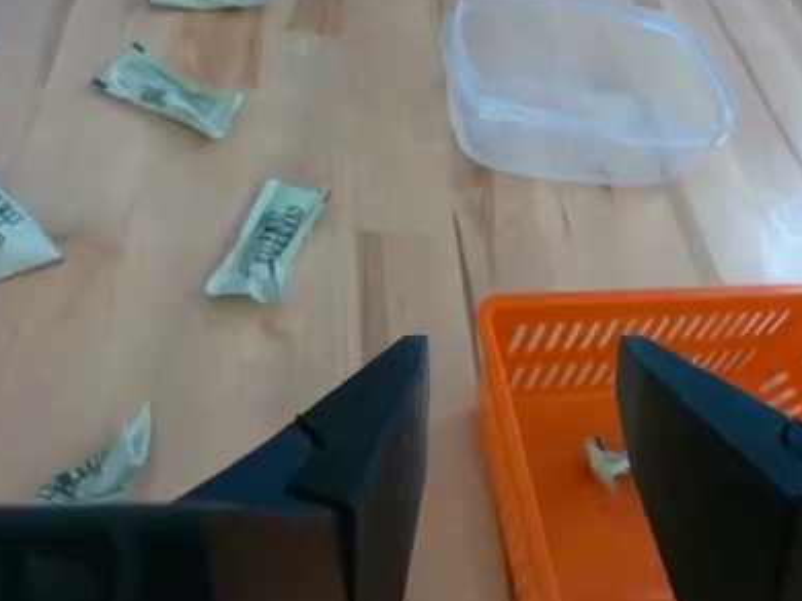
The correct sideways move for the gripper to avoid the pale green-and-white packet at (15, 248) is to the right.
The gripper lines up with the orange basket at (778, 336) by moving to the right.
